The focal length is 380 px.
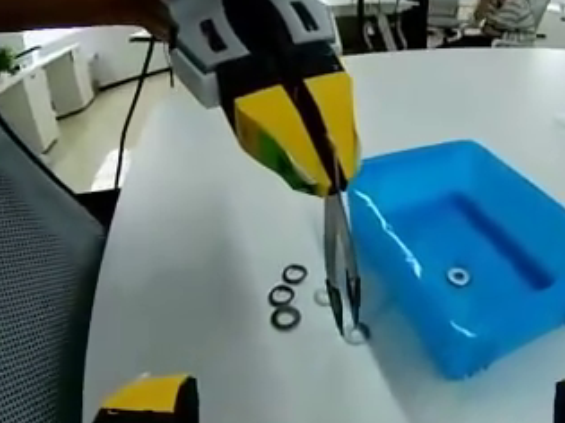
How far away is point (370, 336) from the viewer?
0.212 m

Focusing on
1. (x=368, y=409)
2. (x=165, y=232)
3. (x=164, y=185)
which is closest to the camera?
(x=368, y=409)

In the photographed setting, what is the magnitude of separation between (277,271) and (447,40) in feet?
6.950

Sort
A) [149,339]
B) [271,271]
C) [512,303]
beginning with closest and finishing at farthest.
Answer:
[512,303] → [149,339] → [271,271]

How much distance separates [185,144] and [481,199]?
367mm

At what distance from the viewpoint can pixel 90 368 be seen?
0.220 m

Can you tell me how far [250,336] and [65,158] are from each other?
2.995 m

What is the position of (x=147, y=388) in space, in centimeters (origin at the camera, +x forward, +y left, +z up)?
(10.3, 4.4, -5.2)

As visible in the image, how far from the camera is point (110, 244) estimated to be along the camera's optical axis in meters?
0.331

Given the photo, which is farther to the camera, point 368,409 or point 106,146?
point 106,146

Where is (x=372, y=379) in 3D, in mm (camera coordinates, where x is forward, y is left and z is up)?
(188, -45, -92)

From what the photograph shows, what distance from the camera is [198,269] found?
0.286m

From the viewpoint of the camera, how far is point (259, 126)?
140 mm

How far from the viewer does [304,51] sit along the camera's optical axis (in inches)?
6.20

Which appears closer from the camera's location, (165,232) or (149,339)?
(149,339)

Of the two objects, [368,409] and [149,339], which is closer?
[368,409]

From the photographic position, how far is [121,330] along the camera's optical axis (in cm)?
24.5

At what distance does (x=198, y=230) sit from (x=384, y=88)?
396mm

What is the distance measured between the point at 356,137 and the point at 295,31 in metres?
0.063

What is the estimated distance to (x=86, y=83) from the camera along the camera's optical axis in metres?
3.684

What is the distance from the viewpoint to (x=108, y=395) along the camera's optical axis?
0.202m

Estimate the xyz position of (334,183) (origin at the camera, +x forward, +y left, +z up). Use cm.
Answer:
(14.0, -1.9, 1.0)

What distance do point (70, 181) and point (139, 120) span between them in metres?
0.837
